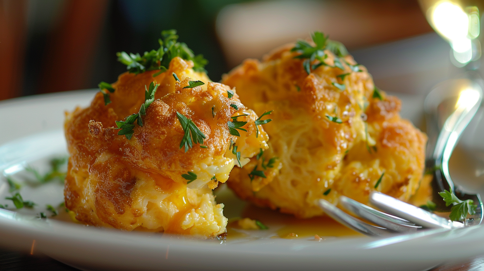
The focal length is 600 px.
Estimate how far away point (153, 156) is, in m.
0.16
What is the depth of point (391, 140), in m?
0.21
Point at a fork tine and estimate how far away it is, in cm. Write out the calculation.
Location: (410, 212)
Opposite edges: (370, 197), (460, 227)
Apparent size = √((460 - 370)² + (227 - 197)²) = 95 px
Real size ≈ 2.9 cm
Depth = focal length · real size / apparent size = 600 · 2.9 / 95 = 18.3 cm
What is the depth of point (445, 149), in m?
0.24
